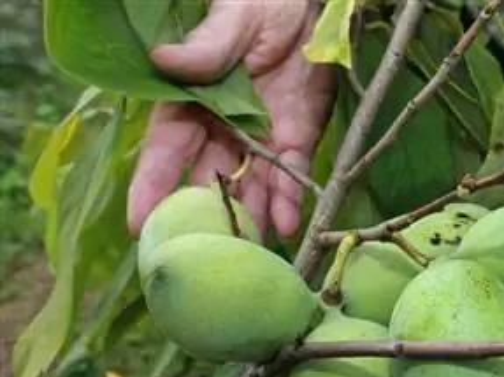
physical length of the unripe fruit seen at (x=227, y=298): 7 cm.
width of the unripe fruit seen at (x=227, y=298) in scene: 5 cm.
the unripe fruit seen at (x=227, y=298) z distance from camera: 80 cm.
